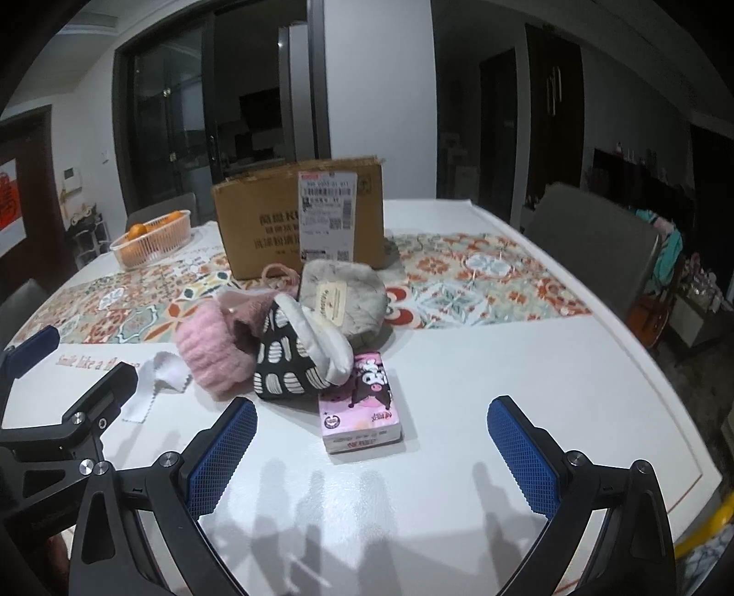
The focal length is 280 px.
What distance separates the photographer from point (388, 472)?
0.168m

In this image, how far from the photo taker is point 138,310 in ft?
1.168

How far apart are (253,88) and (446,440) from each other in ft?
13.478

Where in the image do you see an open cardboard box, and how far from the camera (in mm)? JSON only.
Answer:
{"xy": [303, 220], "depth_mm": 349}

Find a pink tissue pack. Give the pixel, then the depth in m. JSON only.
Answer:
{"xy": [363, 413], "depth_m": 0.177}

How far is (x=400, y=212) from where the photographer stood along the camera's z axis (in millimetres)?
664

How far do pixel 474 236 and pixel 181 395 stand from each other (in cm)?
53.6

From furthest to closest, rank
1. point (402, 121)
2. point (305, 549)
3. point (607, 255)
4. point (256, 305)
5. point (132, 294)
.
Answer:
point (402, 121)
point (132, 294)
point (607, 255)
point (256, 305)
point (305, 549)

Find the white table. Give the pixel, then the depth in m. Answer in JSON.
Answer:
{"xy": [528, 367], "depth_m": 0.236}

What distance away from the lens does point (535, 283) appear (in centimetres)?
36.4

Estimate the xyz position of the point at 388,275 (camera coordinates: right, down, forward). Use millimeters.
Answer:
(24, -56, 390)

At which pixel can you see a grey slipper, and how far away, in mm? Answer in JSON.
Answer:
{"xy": [349, 298], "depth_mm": 264}

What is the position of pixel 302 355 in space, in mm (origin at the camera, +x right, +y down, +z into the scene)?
(-43, 24, 171)

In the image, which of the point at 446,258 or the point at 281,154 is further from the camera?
the point at 281,154

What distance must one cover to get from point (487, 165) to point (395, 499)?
12.182ft

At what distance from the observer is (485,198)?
3.180 meters

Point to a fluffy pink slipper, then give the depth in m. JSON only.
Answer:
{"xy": [209, 353], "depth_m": 0.199}

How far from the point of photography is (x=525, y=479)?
0.069 metres

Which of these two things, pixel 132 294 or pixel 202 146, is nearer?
pixel 132 294

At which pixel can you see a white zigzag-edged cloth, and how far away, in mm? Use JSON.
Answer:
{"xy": [154, 383], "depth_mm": 217}

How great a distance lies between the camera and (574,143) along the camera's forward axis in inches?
71.09

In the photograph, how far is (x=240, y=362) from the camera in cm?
20.9

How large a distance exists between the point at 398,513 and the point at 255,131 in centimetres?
407.2
